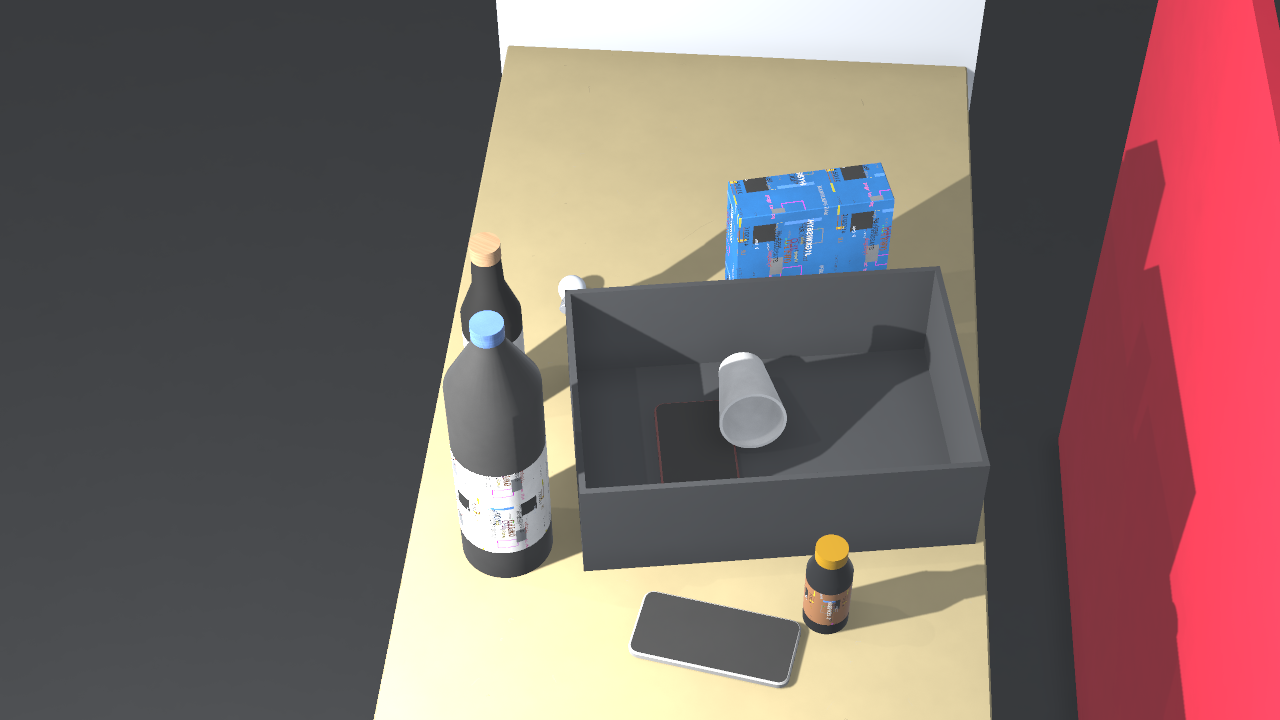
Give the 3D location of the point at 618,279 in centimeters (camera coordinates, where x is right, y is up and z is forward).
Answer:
(-2.3, 8.8, 218.6)

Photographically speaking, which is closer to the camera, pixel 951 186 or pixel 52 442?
pixel 951 186

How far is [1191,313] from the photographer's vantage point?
2.07m

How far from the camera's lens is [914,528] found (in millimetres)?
1917

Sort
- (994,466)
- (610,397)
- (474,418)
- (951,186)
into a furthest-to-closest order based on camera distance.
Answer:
1. (994,466)
2. (951,186)
3. (610,397)
4. (474,418)

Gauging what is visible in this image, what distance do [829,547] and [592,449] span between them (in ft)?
1.03

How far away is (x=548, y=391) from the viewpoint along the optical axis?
207.9 cm

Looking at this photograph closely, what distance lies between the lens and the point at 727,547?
6.285 feet

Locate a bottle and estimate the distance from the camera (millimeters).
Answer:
(828, 586), 1819 millimeters

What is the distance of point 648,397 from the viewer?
6.786ft

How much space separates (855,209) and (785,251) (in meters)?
0.08

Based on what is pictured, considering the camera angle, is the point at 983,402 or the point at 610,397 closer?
the point at 610,397

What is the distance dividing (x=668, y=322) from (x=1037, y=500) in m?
1.01

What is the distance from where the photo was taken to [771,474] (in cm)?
199.9

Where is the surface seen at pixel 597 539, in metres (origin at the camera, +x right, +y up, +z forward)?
(-0.040, -0.169, 1.890)

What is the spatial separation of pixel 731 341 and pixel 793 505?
0.26 metres

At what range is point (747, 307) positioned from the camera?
204.1 centimetres

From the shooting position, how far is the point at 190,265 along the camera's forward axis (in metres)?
3.20
